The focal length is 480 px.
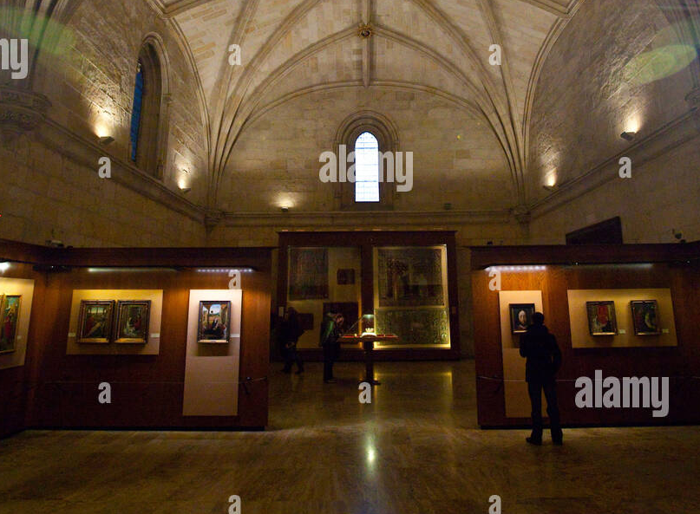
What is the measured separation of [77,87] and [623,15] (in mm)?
11605

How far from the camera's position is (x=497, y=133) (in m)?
16.9

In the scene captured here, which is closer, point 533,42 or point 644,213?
point 644,213

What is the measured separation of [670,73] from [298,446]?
29.5 feet

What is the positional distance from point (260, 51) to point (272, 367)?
32.6 feet

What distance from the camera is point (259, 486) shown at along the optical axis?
16.2 ft

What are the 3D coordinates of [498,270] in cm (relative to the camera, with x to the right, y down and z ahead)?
(228, 17, 730)

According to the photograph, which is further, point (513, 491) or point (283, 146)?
point (283, 146)

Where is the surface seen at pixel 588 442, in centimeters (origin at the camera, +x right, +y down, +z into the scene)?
(305, 233, 626)

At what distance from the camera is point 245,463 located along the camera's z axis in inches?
223

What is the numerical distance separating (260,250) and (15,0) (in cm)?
561

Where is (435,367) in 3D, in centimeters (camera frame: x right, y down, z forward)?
(243, 303, 1367)

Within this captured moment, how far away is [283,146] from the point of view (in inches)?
699

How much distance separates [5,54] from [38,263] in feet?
10.7

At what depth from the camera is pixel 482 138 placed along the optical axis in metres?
17.4

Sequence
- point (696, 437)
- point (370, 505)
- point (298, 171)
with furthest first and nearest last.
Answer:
point (298, 171), point (696, 437), point (370, 505)

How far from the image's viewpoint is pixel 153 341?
7.23 m

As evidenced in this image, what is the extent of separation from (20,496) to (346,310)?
34.8 feet

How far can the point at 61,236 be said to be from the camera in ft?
29.3

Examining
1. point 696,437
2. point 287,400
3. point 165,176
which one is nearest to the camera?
point 696,437

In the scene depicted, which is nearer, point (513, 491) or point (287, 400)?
point (513, 491)

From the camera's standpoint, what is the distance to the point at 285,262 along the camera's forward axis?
1542 centimetres

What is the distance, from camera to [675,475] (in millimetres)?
5005
